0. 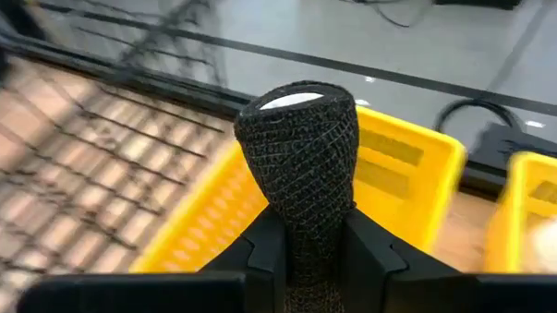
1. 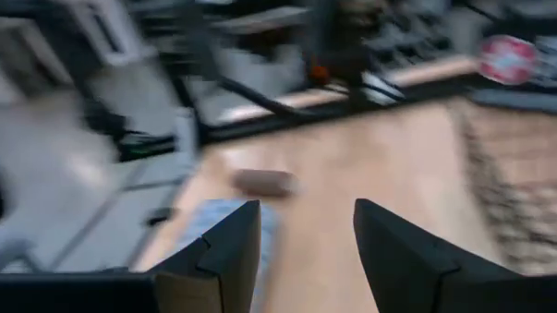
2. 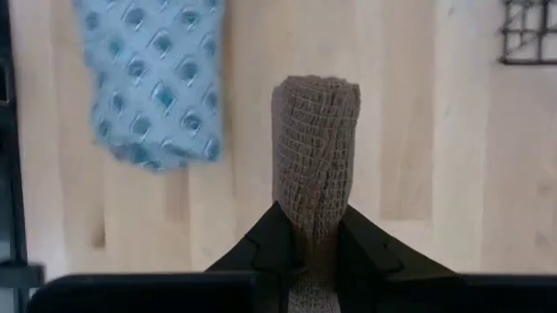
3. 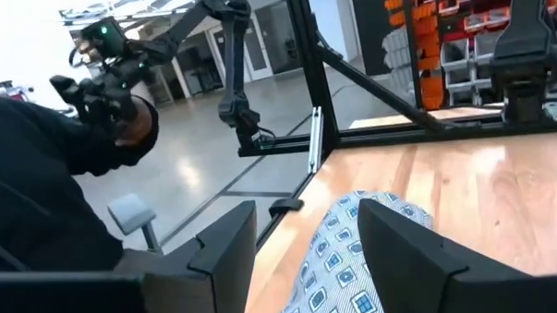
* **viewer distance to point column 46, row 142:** 54 cm
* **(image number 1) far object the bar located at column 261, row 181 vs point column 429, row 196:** the bar located at column 261, row 181
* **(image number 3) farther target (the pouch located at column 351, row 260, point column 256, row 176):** point column 256, row 176
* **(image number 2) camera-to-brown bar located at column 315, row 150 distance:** 8 cm
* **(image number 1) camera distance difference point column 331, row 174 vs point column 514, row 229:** 17 cm
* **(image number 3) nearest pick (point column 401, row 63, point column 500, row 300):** point column 500, row 300
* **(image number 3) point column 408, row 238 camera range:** 7 cm
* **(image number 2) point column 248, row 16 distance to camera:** 27 cm
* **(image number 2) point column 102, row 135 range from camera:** 23 cm
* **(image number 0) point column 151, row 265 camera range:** 14 cm
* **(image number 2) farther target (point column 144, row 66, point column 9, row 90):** point column 9, row 90
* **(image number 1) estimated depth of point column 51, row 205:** 249 cm
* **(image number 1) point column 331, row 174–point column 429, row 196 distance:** 15 cm
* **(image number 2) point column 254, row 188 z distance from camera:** 28 cm
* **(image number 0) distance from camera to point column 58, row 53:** 32 cm
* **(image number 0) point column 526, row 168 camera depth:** 15 cm
